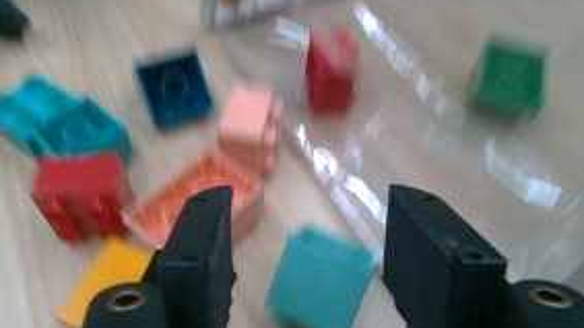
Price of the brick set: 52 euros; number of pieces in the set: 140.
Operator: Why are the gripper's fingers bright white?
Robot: They are black, not white.
Operator: Figure out whether the salmon brick seen at (164, 207) or the dark blue brick seen at (176, 87) is nearer the camera.
Robot: the salmon brick
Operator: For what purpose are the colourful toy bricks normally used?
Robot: Building toy structures.
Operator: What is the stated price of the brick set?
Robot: The stated price of the brick set is 52 euros.
Operator: What would you say the width of the dark blue brick seen at (176, 87) is?
Robot: 1.2 in
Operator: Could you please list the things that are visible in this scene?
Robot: Several colourful toy bricks, a sheet of clear plastic and two gripper fingers are visible on a pale wooden surface.
